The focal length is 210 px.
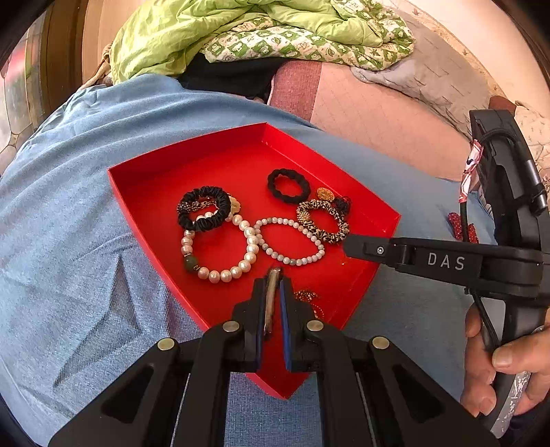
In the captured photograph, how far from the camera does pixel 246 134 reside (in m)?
0.28

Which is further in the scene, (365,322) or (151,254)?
(365,322)

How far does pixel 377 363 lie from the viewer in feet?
0.18

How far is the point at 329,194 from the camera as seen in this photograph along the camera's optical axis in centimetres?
25.9

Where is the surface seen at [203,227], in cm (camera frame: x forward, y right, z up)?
(16.6, -5.7, 0.2)

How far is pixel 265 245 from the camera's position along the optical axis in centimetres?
18.4

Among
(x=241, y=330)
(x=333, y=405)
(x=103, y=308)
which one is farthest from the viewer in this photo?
(x=103, y=308)

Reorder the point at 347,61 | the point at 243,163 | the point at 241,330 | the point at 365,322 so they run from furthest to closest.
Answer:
the point at 347,61 → the point at 243,163 → the point at 365,322 → the point at 241,330

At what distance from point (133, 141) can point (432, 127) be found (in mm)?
735

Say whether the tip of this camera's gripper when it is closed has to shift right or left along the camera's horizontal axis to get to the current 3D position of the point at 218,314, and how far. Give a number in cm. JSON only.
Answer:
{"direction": "left", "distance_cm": 3.9}

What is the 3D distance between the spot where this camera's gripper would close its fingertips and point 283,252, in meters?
0.06

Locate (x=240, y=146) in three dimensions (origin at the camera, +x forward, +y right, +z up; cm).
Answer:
(28.7, -4.8, 12.1)

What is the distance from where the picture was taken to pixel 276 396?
0.302 ft

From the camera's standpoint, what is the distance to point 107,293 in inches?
4.71

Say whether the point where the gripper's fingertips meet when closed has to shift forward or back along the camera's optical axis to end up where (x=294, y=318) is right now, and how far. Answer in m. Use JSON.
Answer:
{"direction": "back", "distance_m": 0.047}

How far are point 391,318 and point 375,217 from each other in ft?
0.43

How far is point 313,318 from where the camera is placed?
86 mm

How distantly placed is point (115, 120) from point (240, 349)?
1.257ft

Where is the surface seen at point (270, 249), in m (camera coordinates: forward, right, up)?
(0.182, -0.003, -0.017)

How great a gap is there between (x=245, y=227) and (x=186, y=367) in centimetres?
13.7

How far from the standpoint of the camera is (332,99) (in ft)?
1.39

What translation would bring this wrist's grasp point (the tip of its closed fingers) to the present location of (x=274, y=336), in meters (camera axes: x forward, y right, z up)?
(0.009, 0.001, -0.042)

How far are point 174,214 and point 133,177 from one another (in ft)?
0.23

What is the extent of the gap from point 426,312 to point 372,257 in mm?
137

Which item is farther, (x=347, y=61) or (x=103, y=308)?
(x=347, y=61)

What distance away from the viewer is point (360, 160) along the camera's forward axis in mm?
384

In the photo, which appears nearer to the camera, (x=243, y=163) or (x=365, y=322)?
(x=365, y=322)
